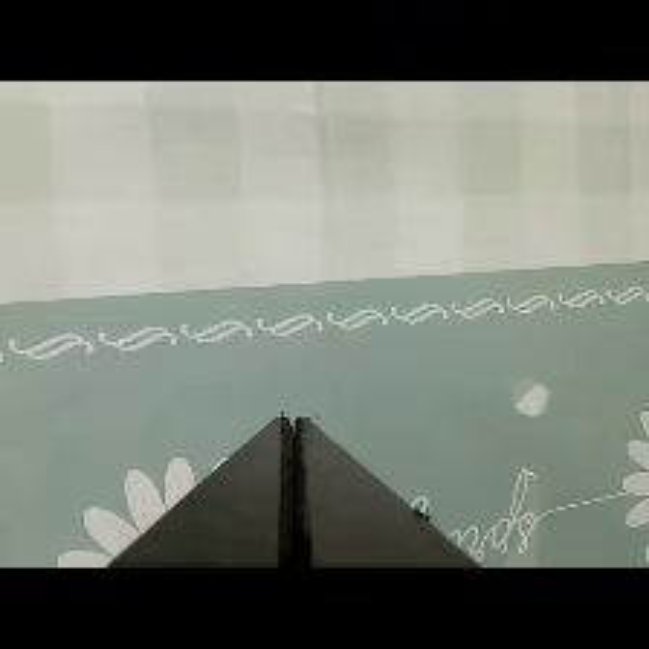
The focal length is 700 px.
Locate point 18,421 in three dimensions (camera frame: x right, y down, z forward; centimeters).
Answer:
(-11.3, 3.4, 27.8)

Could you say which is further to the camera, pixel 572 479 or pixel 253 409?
pixel 572 479

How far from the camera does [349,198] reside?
33.4cm

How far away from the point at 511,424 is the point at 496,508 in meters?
0.04

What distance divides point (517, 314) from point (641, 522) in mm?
153

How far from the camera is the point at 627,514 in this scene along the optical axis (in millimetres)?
406

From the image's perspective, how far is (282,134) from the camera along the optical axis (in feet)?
1.05

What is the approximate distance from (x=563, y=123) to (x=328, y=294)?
17.1cm

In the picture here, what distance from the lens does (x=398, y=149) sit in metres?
0.34

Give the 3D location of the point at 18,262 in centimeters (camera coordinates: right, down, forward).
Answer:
(-11.3, -2.9, 27.7)

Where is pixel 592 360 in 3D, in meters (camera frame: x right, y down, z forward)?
(0.165, 0.014, 0.395)

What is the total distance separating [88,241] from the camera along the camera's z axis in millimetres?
288

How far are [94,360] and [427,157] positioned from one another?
0.19m

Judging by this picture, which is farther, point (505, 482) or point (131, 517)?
point (505, 482)

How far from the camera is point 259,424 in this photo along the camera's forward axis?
318mm

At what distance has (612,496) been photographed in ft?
1.32

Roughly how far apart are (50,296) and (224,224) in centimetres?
8.0

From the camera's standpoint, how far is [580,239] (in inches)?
15.37

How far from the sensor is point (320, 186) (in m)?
0.33

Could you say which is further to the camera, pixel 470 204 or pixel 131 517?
pixel 470 204
